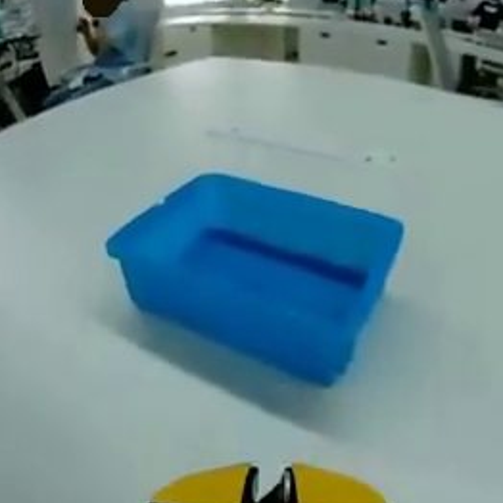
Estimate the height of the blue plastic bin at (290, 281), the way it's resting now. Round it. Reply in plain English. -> It stands 5 centimetres high.
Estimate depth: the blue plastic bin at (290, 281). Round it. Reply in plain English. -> It's 30 centimetres away.
